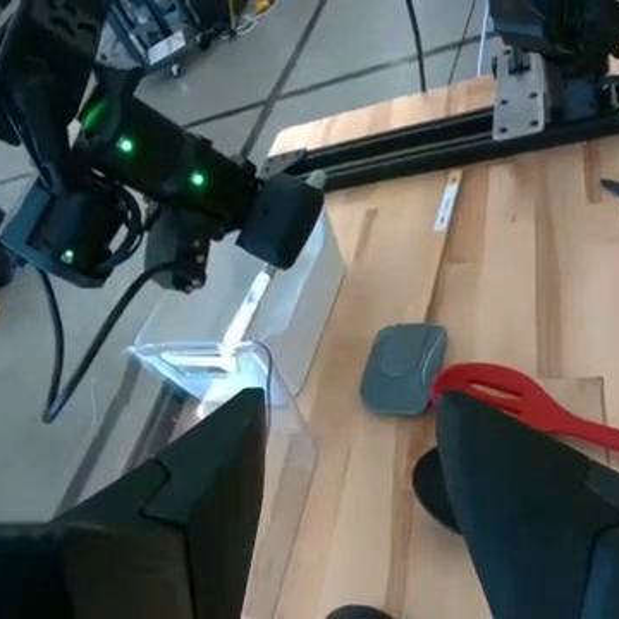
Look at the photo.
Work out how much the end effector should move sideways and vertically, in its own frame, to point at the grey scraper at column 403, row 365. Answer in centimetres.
6.9 cm to the right, 13.6 cm down
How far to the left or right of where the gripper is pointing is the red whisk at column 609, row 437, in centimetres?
17.9 cm to the right
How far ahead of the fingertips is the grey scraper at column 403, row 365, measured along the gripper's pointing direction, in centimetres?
31.0 cm
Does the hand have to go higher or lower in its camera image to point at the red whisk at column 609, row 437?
Down
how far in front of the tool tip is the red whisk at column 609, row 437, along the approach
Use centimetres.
20.0 cm
